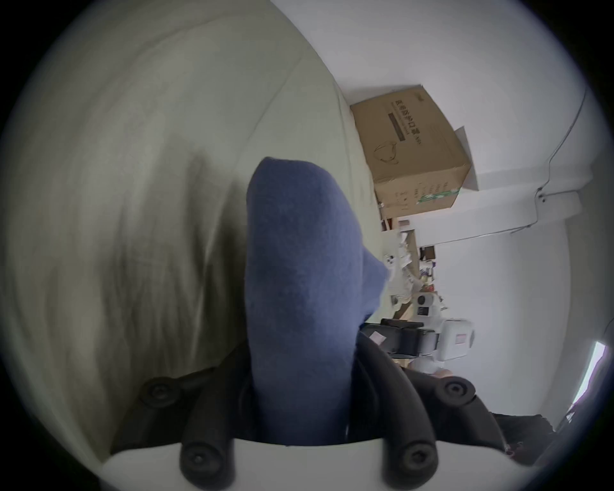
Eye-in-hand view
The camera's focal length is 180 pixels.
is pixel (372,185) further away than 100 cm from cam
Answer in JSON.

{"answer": false}

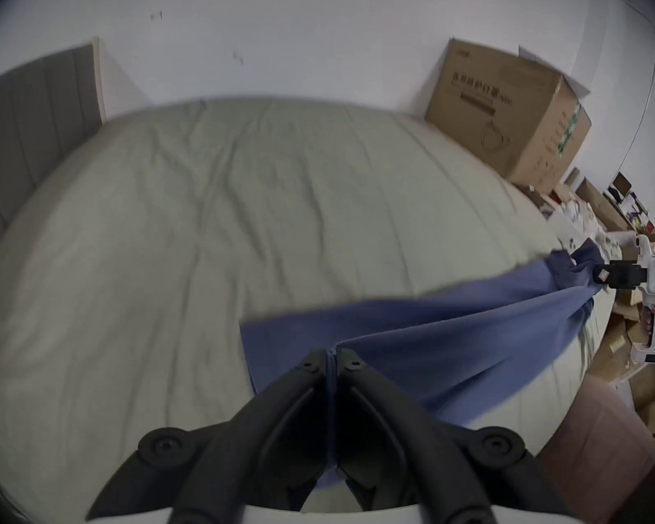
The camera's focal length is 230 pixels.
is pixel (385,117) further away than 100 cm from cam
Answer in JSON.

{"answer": false}

